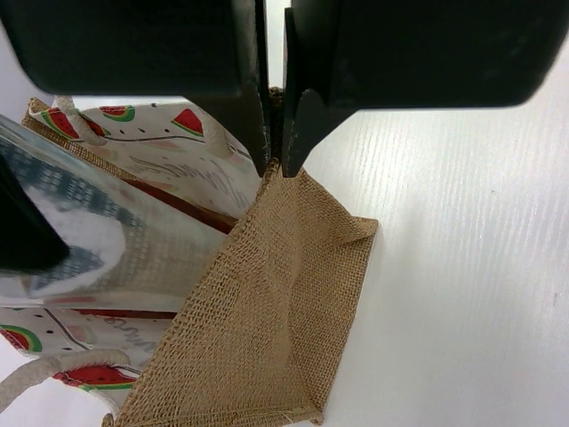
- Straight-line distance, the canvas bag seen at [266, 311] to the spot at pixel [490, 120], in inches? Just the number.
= 7.5
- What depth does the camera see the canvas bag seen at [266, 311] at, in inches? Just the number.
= 6.0
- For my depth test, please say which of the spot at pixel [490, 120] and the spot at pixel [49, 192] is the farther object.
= spot at pixel [490, 120]
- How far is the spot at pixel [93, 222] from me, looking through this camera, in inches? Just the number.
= 5.6
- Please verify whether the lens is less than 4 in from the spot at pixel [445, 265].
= no
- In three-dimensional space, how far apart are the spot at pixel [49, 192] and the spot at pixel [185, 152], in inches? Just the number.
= 4.2
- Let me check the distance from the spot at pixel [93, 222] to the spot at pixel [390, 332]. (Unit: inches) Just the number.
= 7.0
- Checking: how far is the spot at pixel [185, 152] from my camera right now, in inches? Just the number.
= 9.1
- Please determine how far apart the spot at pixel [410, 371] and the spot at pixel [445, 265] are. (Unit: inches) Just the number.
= 2.6
